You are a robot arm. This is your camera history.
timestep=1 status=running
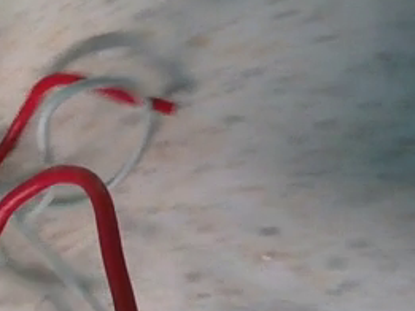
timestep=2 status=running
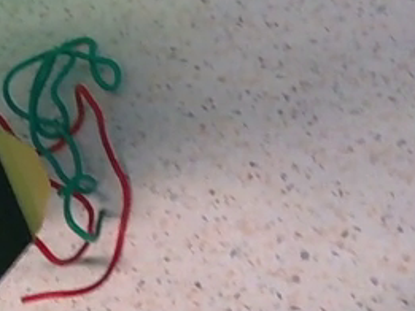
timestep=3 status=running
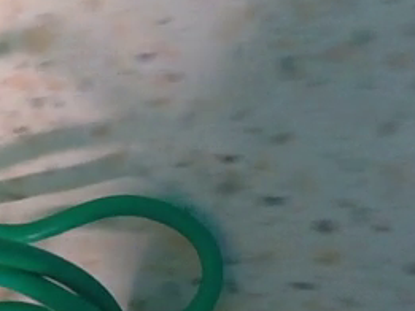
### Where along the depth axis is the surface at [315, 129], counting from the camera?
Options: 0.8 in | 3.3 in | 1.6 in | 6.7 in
3.3 in

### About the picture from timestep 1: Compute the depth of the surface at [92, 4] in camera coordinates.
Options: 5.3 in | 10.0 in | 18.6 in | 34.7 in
5.3 in

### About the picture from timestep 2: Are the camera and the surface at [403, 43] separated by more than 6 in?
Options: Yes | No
Yes

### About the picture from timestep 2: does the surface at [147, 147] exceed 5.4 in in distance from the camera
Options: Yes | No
Yes

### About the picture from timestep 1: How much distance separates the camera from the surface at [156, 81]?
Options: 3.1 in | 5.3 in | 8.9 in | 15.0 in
5.3 in

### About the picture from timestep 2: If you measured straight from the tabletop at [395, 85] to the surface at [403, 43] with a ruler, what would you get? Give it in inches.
0.7 in

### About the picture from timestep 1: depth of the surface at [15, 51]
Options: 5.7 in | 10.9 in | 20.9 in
5.7 in

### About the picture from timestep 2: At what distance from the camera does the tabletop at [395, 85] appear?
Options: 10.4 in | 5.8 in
10.4 in

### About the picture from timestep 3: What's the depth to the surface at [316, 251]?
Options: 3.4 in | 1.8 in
3.4 in

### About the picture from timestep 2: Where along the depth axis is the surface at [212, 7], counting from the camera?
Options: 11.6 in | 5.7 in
11.6 in

